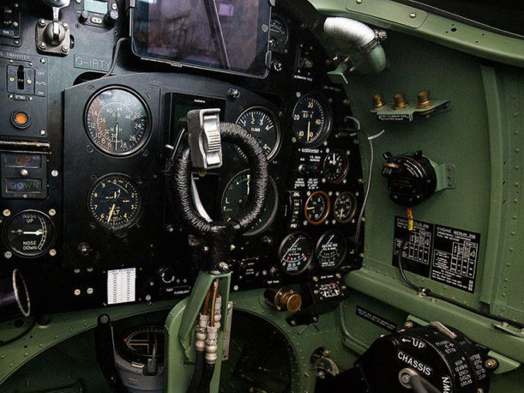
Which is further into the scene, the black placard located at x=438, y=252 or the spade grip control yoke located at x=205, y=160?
I think the black placard.

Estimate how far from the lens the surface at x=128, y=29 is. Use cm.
About 61.6 centimeters.

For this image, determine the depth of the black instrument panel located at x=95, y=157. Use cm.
It's about 62.0 centimeters away.

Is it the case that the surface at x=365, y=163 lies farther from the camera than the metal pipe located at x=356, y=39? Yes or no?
yes

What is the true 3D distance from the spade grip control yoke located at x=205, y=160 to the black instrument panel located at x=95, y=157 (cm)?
About 16.0 centimeters.

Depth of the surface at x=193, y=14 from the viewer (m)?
Around 0.628 meters.

